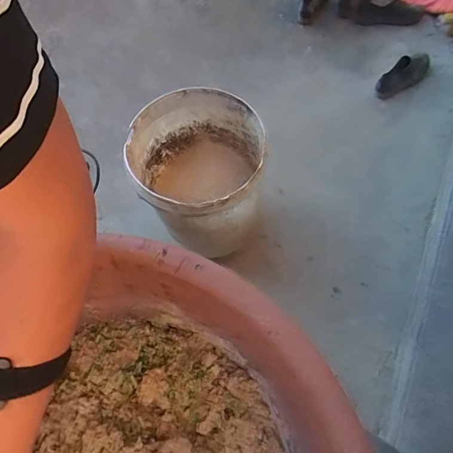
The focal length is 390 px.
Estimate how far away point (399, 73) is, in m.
1.17
